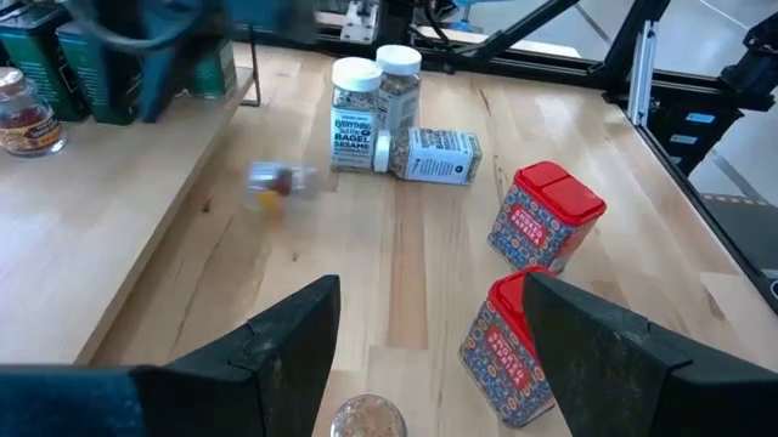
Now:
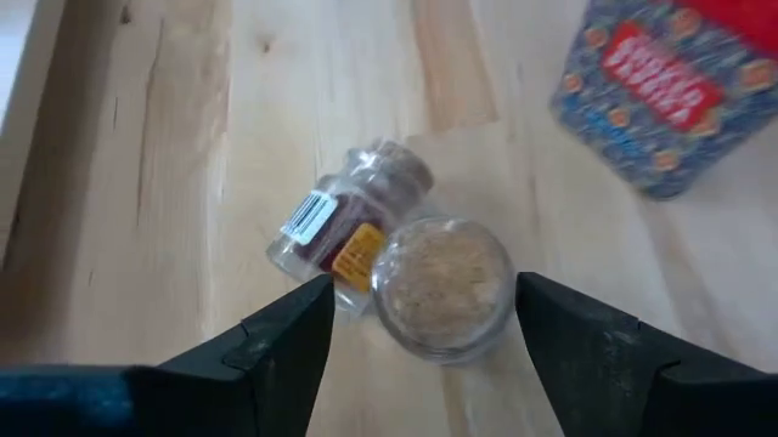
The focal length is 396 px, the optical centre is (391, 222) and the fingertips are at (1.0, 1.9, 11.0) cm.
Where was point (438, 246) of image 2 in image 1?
[371, 412]
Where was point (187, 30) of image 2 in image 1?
[246, 231]
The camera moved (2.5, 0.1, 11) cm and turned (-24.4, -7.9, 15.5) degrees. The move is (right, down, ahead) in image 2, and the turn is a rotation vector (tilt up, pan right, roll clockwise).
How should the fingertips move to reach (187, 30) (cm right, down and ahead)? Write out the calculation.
In image 1: (246, 231)
Lens distortion: small
Corrected for the turn = (246, 231) rotated by (24.4, 7.9, -15.5) degrees = (283, 92)
Shift in x = 283 - 187 = 96 px
Pixels from centre = 283 - 391 = -108 px
Depth = (focal length * move right - pixels from centre * move ahead) / shift = (396 * 2.5 - (-108) * 11) / 96 = (990 - (-1188)) / 96 = 2178 / 96 = 22.7 cm
Right of the camera ≈ -11.9 cm
Down from the camera ≈ -11.2 cm
Offset = (right, down, depth) - fingertips = (-11.9, -11.2, 22.7) - (1.0, 1.9, 11.0) = (-12.9, -13.1, 11.7) cm
Between the fingers? no
